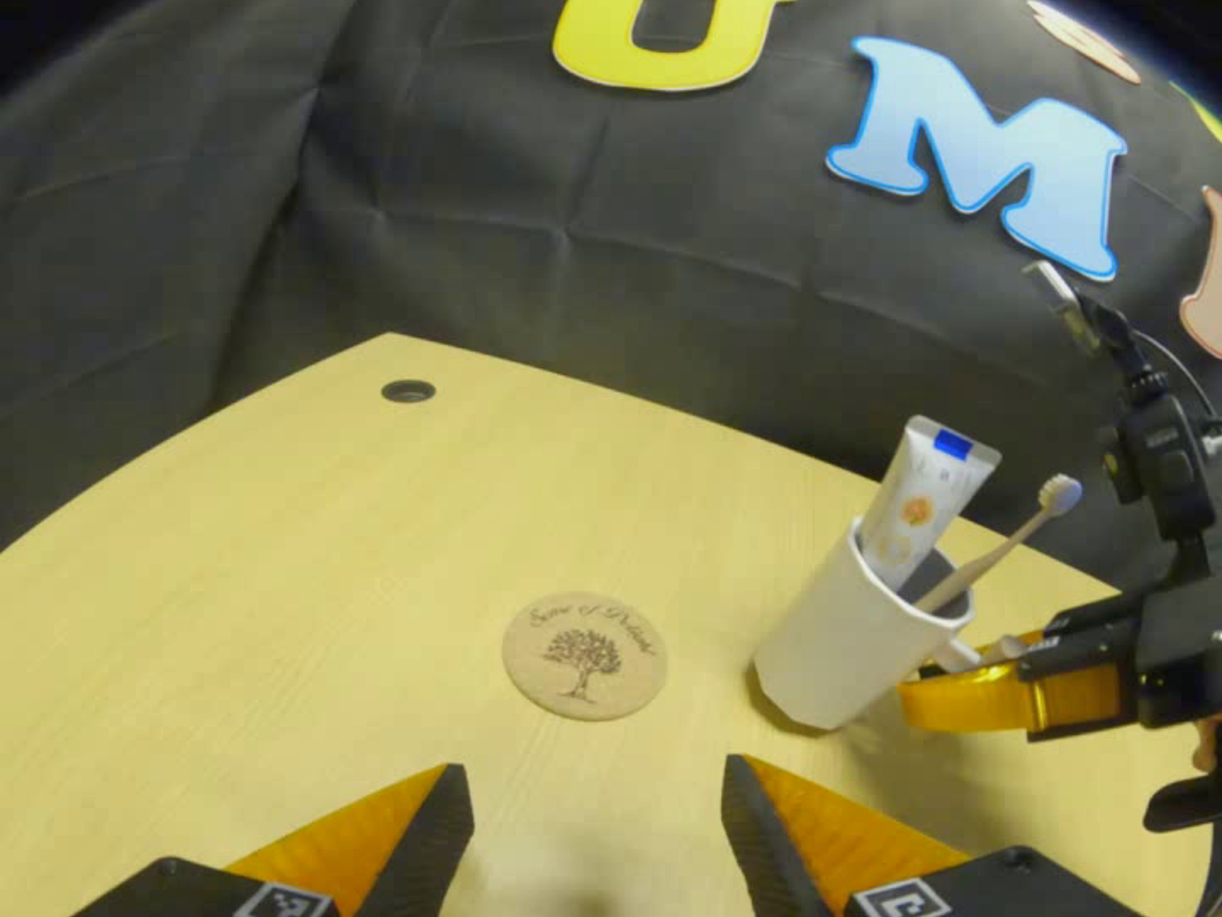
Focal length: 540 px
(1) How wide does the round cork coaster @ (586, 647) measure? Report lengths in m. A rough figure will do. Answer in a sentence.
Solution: The true width of the round cork coaster @ (586, 647) is 0.09 meters.
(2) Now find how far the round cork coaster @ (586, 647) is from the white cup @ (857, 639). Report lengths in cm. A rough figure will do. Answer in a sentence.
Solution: The distance of the white cup @ (857, 639) from the round cork coaster @ (586, 647) is about 15 centimeters.
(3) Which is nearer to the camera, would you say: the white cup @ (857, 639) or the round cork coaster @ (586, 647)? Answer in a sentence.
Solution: For the white cup @ (857, 639) versus the round cork coaster @ (586, 647), closer to the camera is the white cup.
